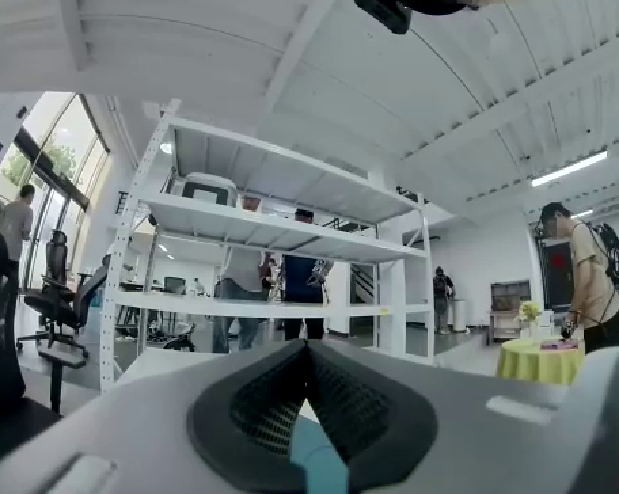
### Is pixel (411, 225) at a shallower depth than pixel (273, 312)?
No

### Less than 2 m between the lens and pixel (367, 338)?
No

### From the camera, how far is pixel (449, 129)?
1.81 m

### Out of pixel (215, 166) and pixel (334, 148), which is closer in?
Pixel (215, 166)

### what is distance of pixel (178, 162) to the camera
1.08 m

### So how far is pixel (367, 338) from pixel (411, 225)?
2.81 m

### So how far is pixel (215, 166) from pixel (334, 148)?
1.31 m

